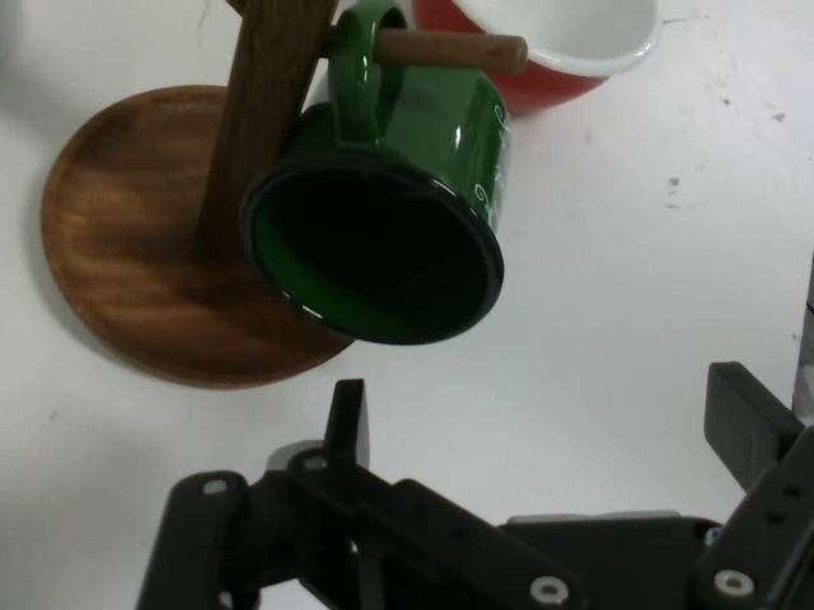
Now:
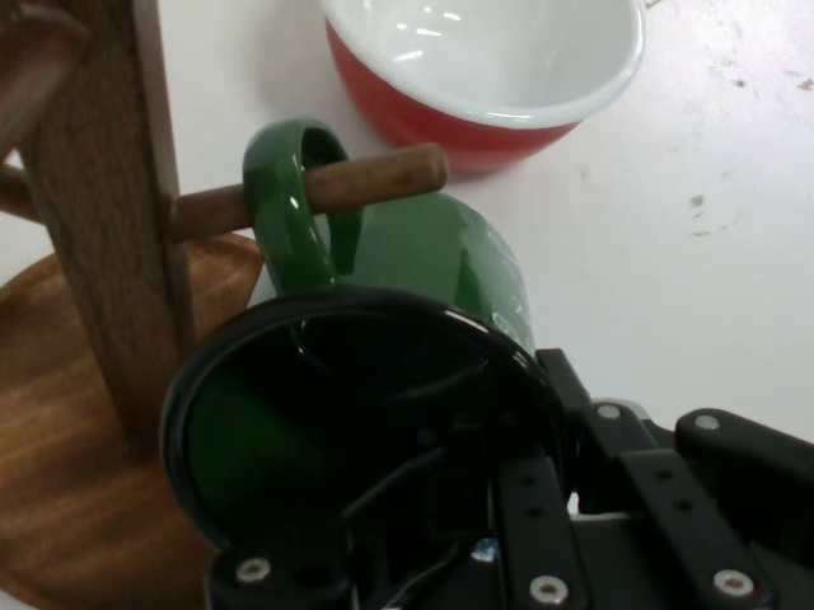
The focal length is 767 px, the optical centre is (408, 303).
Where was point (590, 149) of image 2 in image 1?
[597, 120]
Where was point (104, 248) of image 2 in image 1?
[277, 36]
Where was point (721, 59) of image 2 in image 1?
[716, 79]
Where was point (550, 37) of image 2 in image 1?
[585, 18]
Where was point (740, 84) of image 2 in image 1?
[726, 102]
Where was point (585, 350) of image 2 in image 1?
[563, 270]
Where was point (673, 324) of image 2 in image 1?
[635, 270]
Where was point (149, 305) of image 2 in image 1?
[282, 98]
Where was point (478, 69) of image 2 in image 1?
[520, 32]
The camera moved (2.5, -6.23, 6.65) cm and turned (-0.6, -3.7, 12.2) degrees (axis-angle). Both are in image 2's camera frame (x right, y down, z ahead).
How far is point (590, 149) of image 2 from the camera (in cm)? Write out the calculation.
In image 1: (597, 120)
Lens distortion: small
Without the rotation = (597, 120) rotated by (0.6, 3.7, -12.2) degrees = (606, 67)
Disparity in y = 67 - 149 = -82 px
Pixels from centre = 67 - 303 = -236 px
Depth = (focal length · move down - pixels from centre · move ahead) / disparity = (767 · (-6.23) - (-236) · 6.65) / (-82) = (-4778.41 - (-1569.4)) / (-82) = -3209.01 / (-82) = 39.1 cm
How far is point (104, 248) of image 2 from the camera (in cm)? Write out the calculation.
In image 1: (277, 36)
Lens distortion: small
Without the rotation = (277, 36) rotated by (0.6, 3.7, -12.2) degrees = (273, 58)
Disparity in y = 58 - 248 = -190 px
Pixels from centre = 58 - 303 = -245 px
Depth = (focal length · move down - pixels from centre · move ahead) / disparity = (767 · (-6.23) - (-245) · 6.65) / (-190) = (-4778.41 - (-1629.25)) / (-190) = -3149.16 / (-190) = 16.6 cm
